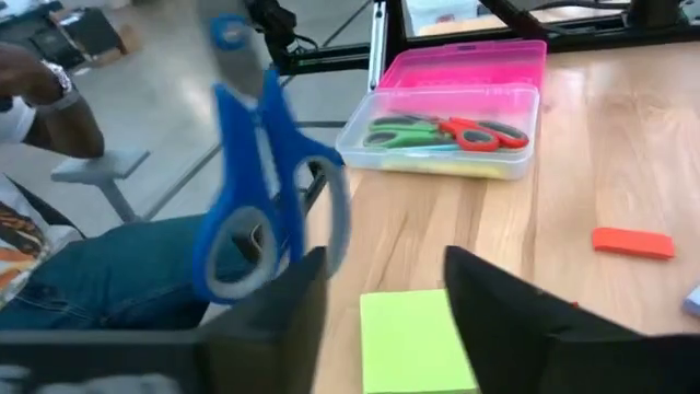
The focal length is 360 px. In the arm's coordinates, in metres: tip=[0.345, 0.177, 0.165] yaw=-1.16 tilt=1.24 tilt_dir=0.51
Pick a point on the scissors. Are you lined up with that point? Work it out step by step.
Scissors: at (252, 187)
Where the gripper would land if lowered straight down: below the picture
Gap right in the picture: about -0.048 m
Gap up in the picture: about 0.040 m
Picture right, in the arm's axes = (cos(yaw), sin(yaw)) = (cos(-1.16), sin(-1.16)) = (0.399, -0.917)
Picture up, in the arm's axes = (-sin(yaw), cos(yaw)) = (0.917, 0.399)
Move = gap right * picture right + gap up * picture up = -0.048 * (0.399, -0.917) + 0.040 * (0.917, 0.399) = (0.018, 0.060) m
Target = tip + move = (0.345, 0.177) + (0.018, 0.060) = (0.363, 0.237) m
Distance to move = sqrt(0.018^2 + 0.060^2) = 0.063 m
Lined up (within 0.02 m)? 0.063 >= 0.02, so no
